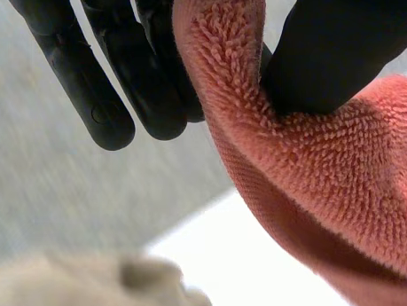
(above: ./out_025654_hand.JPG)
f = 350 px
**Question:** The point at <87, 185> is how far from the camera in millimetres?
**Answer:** approx. 676 mm

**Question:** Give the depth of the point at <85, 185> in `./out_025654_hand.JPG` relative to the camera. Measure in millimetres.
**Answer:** approx. 674 mm

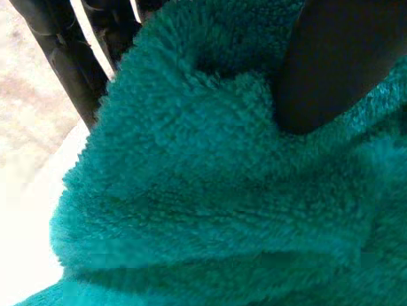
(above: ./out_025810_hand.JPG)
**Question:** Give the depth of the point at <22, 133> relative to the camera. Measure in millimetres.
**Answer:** approx. 508 mm

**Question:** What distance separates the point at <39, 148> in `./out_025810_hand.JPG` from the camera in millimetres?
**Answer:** approx. 522 mm

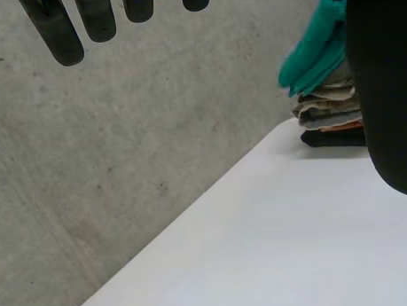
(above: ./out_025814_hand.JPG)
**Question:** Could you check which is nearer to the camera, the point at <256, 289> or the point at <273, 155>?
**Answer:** the point at <256, 289>

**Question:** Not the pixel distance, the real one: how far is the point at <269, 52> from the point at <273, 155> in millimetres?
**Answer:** approx. 359 mm

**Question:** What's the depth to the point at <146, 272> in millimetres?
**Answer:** approx. 601 mm

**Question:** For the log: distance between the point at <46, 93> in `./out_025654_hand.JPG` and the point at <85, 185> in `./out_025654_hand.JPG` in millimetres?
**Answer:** approx. 187 mm

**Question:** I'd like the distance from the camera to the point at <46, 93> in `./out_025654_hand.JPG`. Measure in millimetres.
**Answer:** approx. 639 mm

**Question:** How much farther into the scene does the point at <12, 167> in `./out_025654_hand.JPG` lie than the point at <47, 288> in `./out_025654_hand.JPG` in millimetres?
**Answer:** approx. 359 mm

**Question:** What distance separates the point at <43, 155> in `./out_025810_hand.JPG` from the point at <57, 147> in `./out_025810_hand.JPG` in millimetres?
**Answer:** approx. 23 mm

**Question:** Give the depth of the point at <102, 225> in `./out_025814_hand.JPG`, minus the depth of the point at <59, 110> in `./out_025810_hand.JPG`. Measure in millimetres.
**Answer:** 104 mm

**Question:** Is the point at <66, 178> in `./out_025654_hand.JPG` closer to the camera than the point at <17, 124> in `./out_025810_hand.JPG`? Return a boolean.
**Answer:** false

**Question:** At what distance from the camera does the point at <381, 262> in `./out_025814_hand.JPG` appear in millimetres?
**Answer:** approx. 361 mm

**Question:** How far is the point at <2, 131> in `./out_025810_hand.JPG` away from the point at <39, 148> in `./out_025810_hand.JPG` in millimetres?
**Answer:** approx. 55 mm

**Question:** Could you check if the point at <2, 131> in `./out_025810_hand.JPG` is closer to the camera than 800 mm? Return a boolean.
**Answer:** true

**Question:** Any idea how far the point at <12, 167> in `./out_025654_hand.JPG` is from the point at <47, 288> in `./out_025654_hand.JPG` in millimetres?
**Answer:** approx. 432 mm

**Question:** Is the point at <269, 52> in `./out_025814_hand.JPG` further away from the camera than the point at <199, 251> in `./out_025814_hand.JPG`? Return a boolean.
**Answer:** true

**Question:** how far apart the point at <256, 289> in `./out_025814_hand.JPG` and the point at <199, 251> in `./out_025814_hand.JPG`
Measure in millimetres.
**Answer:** approx. 167 mm

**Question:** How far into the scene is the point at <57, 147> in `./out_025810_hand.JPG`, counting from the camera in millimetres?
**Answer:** approx. 539 mm

